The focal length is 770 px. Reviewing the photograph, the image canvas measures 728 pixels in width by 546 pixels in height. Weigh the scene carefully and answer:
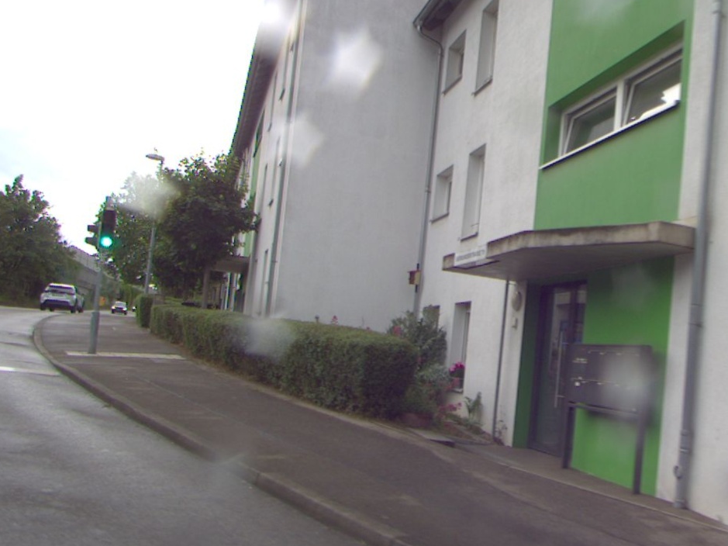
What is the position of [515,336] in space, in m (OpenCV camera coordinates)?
(2.30, 0.92, 11.44)

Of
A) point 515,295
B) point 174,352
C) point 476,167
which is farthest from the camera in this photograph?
point 174,352

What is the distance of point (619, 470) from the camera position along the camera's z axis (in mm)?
8050

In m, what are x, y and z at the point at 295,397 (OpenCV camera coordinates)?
(-1.07, 1.94, 12.68)

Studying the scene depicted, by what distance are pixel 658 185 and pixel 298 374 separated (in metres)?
6.60

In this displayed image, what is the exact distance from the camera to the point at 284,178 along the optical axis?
1732cm

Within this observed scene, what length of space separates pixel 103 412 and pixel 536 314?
599 centimetres

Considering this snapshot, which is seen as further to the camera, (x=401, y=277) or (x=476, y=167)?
(x=401, y=277)

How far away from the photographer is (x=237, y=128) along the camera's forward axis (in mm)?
32543

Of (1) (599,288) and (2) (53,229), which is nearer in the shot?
(1) (599,288)

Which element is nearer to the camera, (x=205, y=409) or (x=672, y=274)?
(x=672, y=274)

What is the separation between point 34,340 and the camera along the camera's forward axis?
69.2 ft

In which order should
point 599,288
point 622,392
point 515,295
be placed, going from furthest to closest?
1. point 515,295
2. point 599,288
3. point 622,392

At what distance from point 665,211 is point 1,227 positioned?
246 feet

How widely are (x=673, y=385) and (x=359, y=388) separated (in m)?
4.74

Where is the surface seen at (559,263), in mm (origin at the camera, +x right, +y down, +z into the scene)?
(2350, -119, 9012)

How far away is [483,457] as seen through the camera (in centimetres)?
964

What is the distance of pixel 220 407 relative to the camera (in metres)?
10.8

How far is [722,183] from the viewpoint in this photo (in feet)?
22.8

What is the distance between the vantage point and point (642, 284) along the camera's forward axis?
8113mm

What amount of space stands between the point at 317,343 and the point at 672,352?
581 cm

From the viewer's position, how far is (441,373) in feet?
45.6

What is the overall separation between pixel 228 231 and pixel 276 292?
6.83 meters
